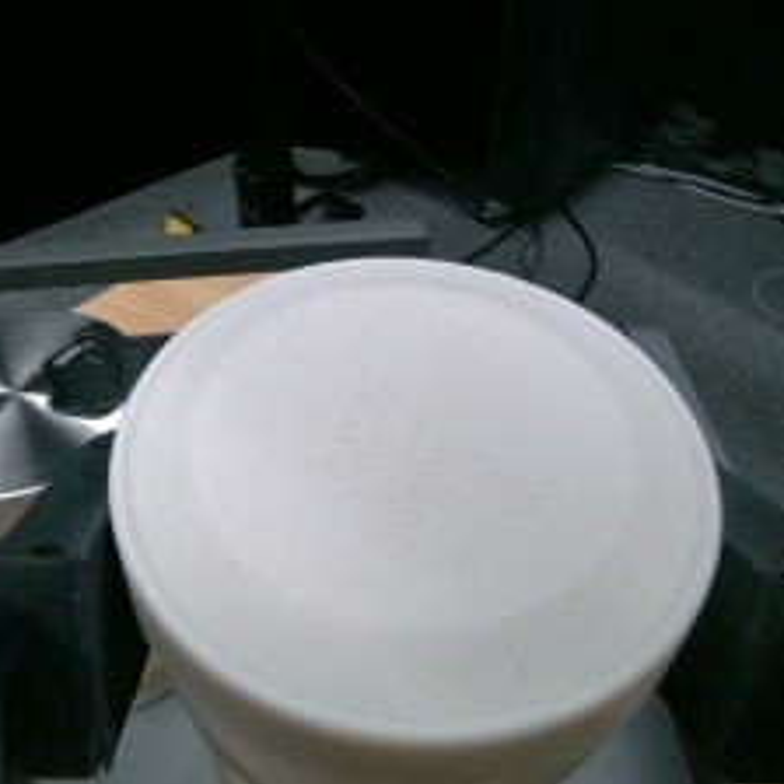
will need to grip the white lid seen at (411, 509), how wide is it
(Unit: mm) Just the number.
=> 54
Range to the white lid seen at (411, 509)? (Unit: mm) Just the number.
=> 67
